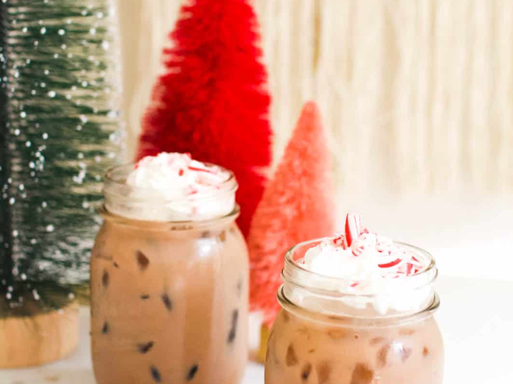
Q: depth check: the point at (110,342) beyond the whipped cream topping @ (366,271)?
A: yes
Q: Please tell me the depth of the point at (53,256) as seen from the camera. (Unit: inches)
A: about 35.1 inches
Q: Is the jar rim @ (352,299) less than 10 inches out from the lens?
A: no
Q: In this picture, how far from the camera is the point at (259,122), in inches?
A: about 34.9 inches
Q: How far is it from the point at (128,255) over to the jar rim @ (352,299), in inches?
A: about 6.3 inches
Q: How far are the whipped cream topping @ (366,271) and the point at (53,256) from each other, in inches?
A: about 12.0 inches
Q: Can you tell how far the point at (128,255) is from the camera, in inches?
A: about 29.5 inches
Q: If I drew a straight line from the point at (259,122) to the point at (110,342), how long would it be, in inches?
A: about 7.5 inches
